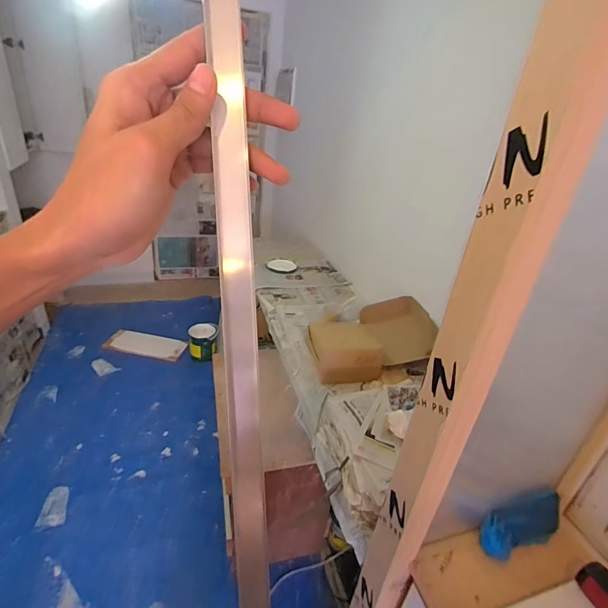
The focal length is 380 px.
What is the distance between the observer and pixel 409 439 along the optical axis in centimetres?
62.0

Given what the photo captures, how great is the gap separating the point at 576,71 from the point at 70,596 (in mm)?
2000

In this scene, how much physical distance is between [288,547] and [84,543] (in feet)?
2.763

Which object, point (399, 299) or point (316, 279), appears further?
point (316, 279)

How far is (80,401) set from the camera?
2.290 meters

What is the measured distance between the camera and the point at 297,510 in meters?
1.362

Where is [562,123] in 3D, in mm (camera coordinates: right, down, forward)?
(242, -168, 354)

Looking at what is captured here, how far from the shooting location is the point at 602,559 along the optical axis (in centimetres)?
82.6

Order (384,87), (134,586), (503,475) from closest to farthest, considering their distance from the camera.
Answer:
1. (503,475)
2. (134,586)
3. (384,87)

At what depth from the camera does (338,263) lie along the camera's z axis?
94.06 inches

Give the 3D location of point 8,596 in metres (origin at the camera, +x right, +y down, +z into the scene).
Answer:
(-1.069, 1.058, 1.366)

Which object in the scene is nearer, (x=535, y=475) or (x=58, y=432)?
(x=535, y=475)

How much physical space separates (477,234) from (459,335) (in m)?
0.130

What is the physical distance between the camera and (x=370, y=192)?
7.105 ft

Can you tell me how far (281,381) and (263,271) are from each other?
0.735 metres

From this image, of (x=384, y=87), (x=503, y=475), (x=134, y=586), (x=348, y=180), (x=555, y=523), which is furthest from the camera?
(x=348, y=180)

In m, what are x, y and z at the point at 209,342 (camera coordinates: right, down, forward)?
(-0.676, 0.277, 2.689)

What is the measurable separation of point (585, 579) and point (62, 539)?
1.806 m

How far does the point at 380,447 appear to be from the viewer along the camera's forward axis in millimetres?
968

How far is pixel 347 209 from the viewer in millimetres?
2352

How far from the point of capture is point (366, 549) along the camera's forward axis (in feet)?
2.804

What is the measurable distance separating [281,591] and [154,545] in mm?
559

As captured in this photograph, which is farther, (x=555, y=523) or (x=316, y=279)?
(x=316, y=279)
